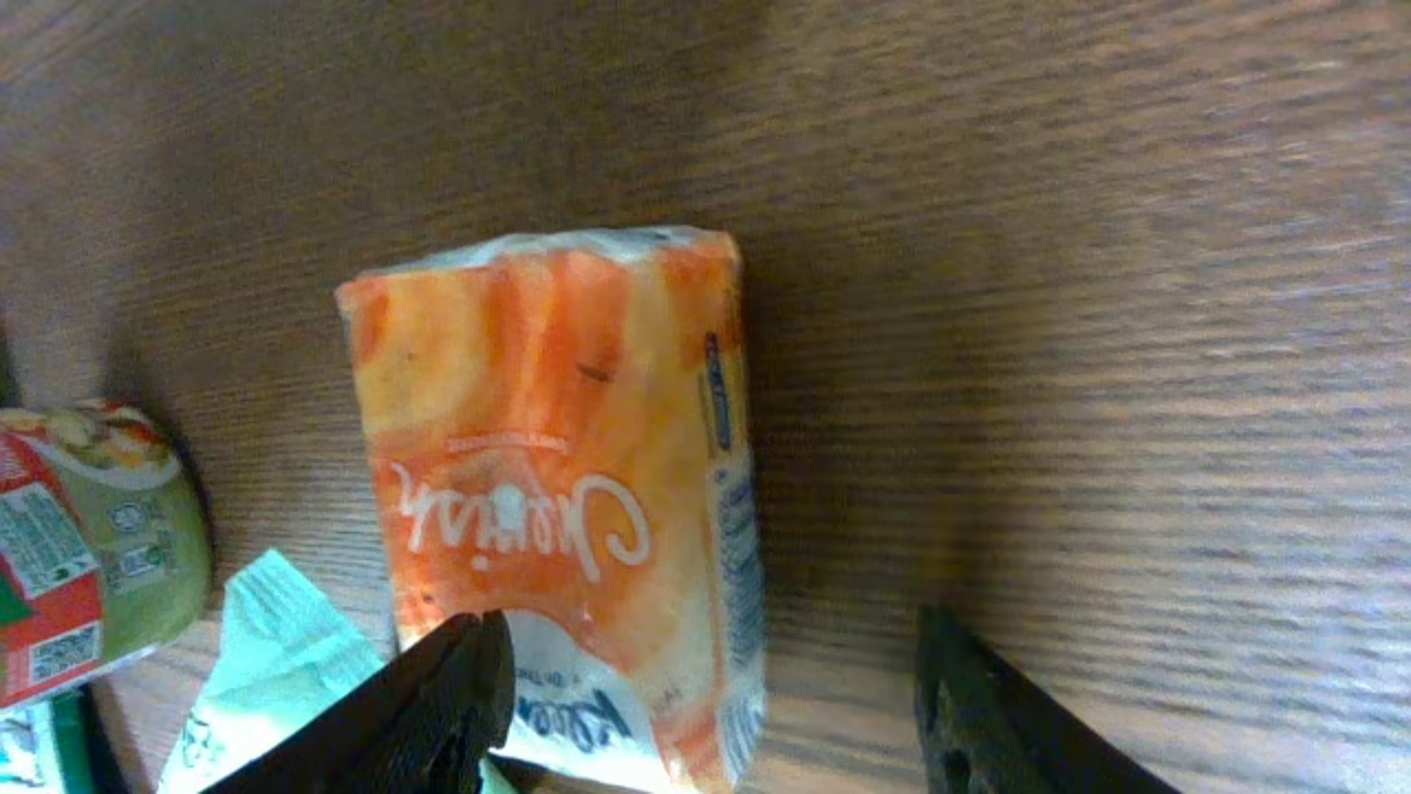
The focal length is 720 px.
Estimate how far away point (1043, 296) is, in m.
0.086
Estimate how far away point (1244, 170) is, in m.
0.075
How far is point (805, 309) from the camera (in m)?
0.099
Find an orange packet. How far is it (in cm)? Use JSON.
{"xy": [545, 342], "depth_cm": 8.5}
